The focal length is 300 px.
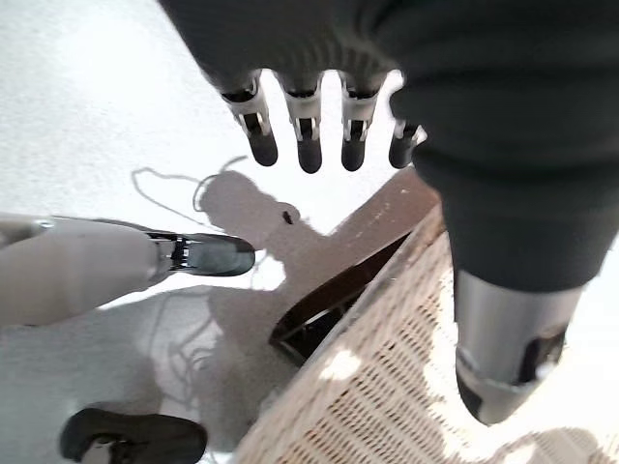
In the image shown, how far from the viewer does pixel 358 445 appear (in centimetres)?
23.1

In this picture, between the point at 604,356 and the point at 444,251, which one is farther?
the point at 604,356

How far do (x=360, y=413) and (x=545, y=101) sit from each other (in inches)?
9.23

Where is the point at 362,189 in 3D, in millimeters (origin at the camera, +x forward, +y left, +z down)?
(565, -84, -108)

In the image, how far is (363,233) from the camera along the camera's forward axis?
1.853ft

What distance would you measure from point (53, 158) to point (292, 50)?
527 mm

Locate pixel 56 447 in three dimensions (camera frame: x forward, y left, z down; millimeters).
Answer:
(425, 369, 283)

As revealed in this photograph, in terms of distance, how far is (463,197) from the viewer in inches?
2.41

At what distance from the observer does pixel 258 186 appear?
0.515 metres

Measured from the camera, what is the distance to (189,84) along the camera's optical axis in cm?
48.7

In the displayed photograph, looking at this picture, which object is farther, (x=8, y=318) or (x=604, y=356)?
(x=604, y=356)

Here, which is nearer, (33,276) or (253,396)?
(33,276)

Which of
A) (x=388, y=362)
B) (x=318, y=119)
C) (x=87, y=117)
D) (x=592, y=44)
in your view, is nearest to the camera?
(x=592, y=44)

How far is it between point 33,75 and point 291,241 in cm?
44.4

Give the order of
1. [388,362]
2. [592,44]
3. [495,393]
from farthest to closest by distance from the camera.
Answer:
[388,362], [495,393], [592,44]

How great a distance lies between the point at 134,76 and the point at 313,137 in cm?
45.2

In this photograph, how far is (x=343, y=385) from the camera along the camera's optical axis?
0.172 metres

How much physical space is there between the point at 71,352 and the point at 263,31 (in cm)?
54.2

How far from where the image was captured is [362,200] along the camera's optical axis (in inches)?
22.24

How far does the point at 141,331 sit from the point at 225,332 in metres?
0.123

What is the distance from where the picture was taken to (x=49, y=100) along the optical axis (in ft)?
1.437

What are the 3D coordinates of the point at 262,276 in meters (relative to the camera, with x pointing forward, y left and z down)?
(0.514, 0.093, 0.049)

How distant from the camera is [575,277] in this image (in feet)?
0.193
